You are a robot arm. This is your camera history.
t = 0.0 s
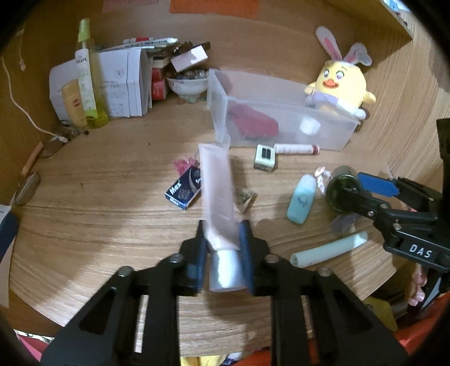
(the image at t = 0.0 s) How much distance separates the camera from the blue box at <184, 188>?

17.3cm.

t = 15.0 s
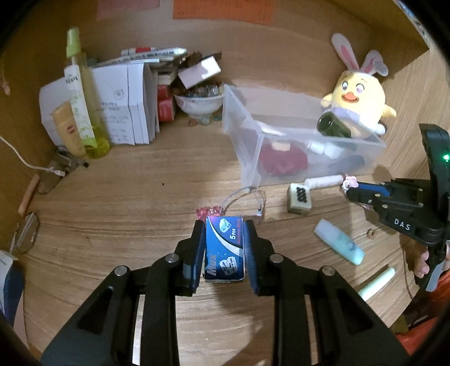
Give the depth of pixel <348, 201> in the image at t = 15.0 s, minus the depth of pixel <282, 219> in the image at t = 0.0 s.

3.1cm.

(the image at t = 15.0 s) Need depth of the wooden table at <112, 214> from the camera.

16.5cm.

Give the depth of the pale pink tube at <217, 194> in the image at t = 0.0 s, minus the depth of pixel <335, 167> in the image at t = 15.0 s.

-8.1cm.

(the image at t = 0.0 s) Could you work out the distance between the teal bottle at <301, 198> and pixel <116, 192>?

20.8cm.

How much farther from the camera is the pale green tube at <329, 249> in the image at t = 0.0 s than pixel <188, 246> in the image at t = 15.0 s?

5.0cm.

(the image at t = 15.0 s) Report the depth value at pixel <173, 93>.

27.6cm.

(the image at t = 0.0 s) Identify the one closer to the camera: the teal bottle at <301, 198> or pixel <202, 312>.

Pixel <202, 312>.

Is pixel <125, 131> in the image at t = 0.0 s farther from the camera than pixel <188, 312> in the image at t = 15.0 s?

Yes.

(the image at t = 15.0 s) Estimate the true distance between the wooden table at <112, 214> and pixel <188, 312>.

13.3cm.

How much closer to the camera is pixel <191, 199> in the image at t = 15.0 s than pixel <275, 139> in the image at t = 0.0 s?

5.2cm.

